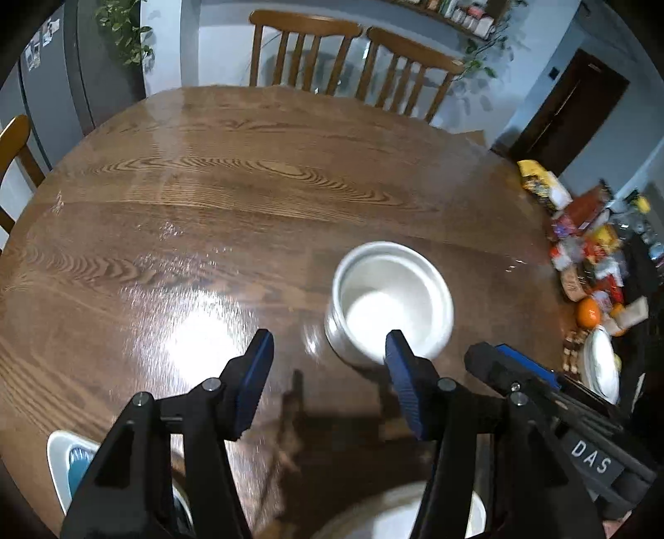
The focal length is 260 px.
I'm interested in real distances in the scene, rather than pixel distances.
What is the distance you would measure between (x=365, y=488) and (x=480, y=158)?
0.594 m

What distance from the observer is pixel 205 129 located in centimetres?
29.4

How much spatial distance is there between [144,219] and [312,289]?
193 mm

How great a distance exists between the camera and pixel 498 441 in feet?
0.186

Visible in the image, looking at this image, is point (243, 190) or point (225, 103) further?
point (225, 103)

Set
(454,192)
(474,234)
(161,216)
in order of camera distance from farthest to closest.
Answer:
(454,192)
(474,234)
(161,216)

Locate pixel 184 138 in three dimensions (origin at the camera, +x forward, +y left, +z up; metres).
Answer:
(0.277, 0.210, 0.185)

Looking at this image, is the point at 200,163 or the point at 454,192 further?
the point at 454,192

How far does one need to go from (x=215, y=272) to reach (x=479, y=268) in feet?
0.970

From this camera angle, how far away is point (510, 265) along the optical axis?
30.3 cm

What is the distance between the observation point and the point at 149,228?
20.6 centimetres

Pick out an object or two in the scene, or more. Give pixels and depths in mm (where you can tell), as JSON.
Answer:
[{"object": "white plate", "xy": [600, 365]}, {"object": "round brown wooden table", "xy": [249, 187], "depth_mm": 257}]

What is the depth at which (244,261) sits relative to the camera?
216 millimetres

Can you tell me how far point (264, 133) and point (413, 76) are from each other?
970 millimetres

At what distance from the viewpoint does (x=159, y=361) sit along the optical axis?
15.6cm

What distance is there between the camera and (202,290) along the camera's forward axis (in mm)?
193

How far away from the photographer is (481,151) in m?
0.473

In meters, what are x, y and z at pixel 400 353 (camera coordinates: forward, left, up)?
(0.099, -0.028, -0.035)
